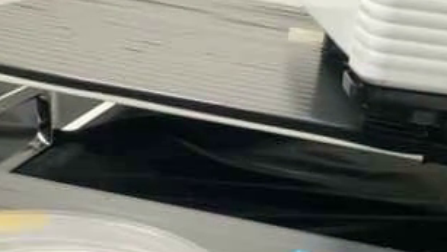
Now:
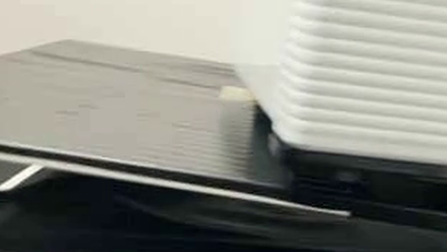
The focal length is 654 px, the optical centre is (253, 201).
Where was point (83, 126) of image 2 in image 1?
[149, 62]
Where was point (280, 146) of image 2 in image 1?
[354, 83]
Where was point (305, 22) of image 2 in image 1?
out of view
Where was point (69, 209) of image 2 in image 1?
[132, 151]
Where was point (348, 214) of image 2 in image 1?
[419, 158]
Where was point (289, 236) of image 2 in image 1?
[352, 186]
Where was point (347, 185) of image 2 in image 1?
[421, 128]
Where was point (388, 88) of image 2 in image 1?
out of view
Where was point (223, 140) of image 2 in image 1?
[290, 80]
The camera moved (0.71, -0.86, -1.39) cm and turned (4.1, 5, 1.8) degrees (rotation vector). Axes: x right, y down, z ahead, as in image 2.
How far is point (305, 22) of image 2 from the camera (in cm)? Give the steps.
Match in image 1: out of view, so can't triangulate
Estimated depth ≈ 34.8 cm
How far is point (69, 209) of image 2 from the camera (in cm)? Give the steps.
Match in image 1: (132, 151)
Lens distortion: small
With the camera's turn undone = (132, 151) rotated by (-4.1, -5, -1.8) degrees = (71, 202)
Shift in y = 202 - 209 = -7 px, too small to triangulate
Estimated depth ≈ 85.2 cm
